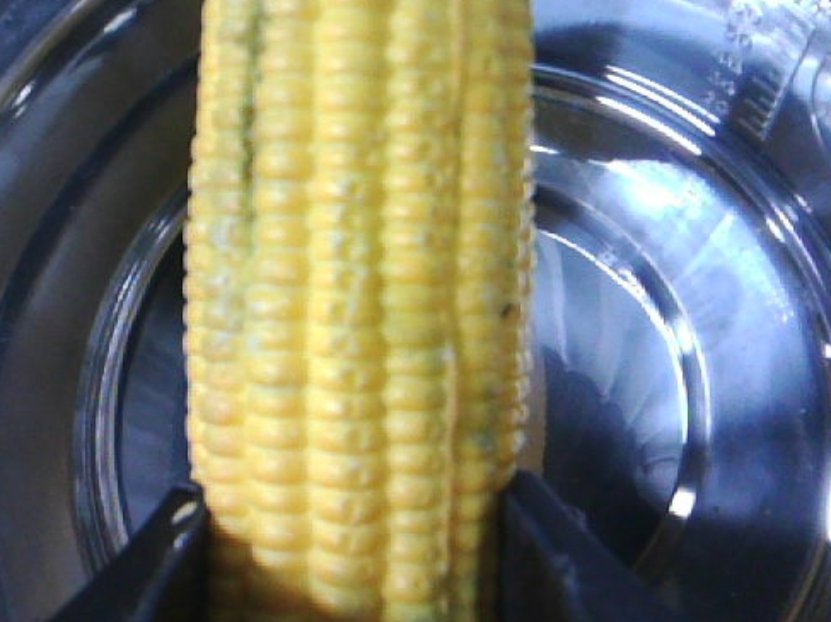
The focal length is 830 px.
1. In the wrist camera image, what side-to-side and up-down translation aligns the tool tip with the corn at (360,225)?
Move 0.1 centimetres to the right and 4.7 centimetres up to align with the corn.
